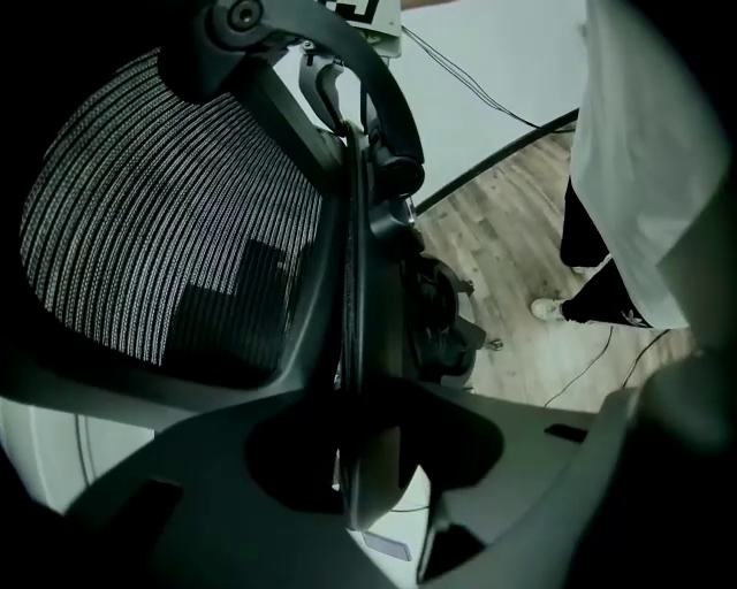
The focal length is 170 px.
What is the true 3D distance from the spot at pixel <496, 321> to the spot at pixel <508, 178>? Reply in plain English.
Measured in 3D, the distance from the spot at pixel <496, 321> to the spot at pixel <508, 178> is 91.5 cm.

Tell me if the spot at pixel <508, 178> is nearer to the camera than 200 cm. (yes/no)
Yes.

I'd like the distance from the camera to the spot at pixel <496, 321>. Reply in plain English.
The spot at pixel <496, 321> lies at roughly 79.7 cm from the camera.

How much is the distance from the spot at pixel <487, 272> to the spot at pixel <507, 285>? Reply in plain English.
distance from the spot at pixel <487, 272> to the spot at pixel <507, 285> is roughly 13.5 cm

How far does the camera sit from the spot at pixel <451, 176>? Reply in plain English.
The range from the camera to the spot at pixel <451, 176> is 99.0 cm.

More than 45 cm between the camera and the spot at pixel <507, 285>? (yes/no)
Yes.

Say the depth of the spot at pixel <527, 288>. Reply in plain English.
The distance from the camera to the spot at pixel <527, 288> is 71.0 cm.

